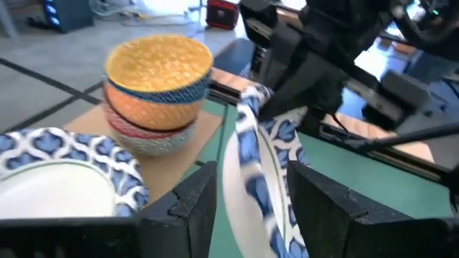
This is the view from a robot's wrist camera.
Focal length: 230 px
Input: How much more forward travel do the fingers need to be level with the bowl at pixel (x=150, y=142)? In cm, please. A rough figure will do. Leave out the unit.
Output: 17
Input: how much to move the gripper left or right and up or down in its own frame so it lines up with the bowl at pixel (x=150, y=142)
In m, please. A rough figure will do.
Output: left 0.11, down 0.06
